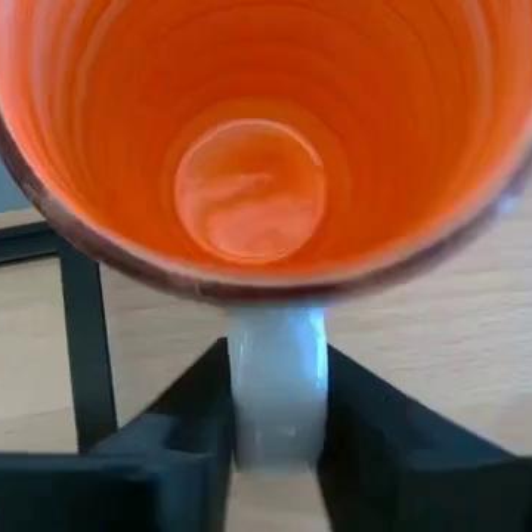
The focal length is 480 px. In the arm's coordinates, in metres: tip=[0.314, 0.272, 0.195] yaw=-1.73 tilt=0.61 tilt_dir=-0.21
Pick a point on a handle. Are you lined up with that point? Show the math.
Handle: pixel (278, 345)
Where the gripper would land if lowered straight down: (265, 354)
Gap right in the image ≈ -0.001 m
Gap up in the image ≈ -0.001 m
Image right, in the arm's axes = (cos(yaw), sin(yaw)) = (cos(-1.73), sin(-1.73)) = (-0.159, -0.987)
Image up, in the arm's axes = (-sin(yaw), cos(yaw)) = (0.987, -0.159)
Move = gap right × image right + gap up × image up = -0.001 × (-0.159, -0.987) + (-0.001) × (0.987, -0.159) = (-0.001, 0.001) m
New position = tip + move = (0.314, 0.272) + (-0.001, 0.001) = (0.313, 0.273) m
Distance to move = √((-0.001)² + 0.001²) = 0.001 m
Lined up (within 0.02 m)? 0.001 < 0.02, so yes
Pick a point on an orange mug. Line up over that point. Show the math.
Orange mug: pixel (268, 148)
Where the gripper would land if lowered straight down: (265, 354)
Gap right in the image ≈ 0.004 m
Gap up in the image ≈ 0.061 m
Image right, in the arm's axes = (cos(yaw), sin(yaw)) = (cos(-1.73), sin(-1.73)) = (-0.159, -0.987)
Image up, in the arm's axes = (-sin(yaw), cos(yaw)) = (0.987, -0.159)
Move = gap right × image right + gap up × image up = 0.004 × (-0.159, -0.987) + 0.061 × (0.987, -0.159) = (0.060, -0.014) m
New position = tip + move = (0.314, 0.272) + (0.060, -0.014) = (0.374, 0.258) m
Distance to move = √(0.060² + (-0.014)²) = 0.062 m
Lined up already (within 0.02 m)? 0.062 ≥ 0.02, so no
